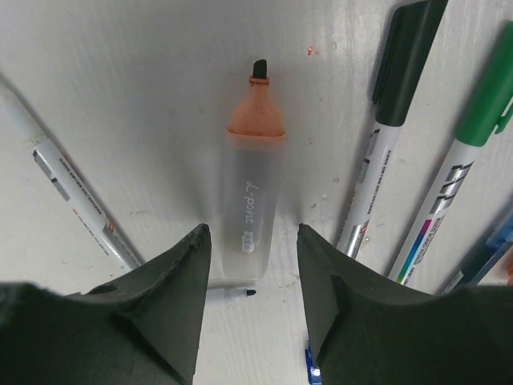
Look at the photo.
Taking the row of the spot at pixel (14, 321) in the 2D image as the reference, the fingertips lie above it.
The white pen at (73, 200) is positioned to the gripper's left.
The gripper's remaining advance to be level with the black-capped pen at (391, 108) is 1.6 centimetres.
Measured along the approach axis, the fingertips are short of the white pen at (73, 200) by 0.5 centimetres.
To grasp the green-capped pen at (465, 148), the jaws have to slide right.
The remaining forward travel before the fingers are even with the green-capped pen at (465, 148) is 1.1 centimetres.
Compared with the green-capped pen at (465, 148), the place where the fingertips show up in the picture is lower.
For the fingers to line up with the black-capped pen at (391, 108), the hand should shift 5.1 centimetres to the right.
